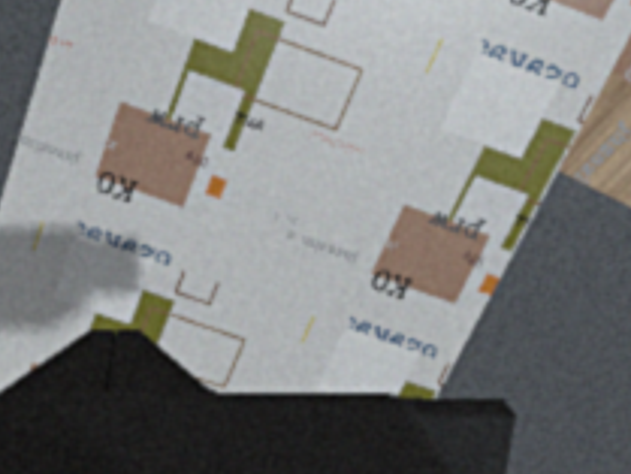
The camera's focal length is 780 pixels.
[request] does the camera sit more than 10 centimeters from point <270, 4>
(Y/N)
[reply] Y
[request] Find the distance between point <76, 240> and point <203, 34>. Use cm.
[reply] 10.0 centimeters
[request] Find the depth of point <369, 200>. Use cm.
[reply] 33.3 centimeters
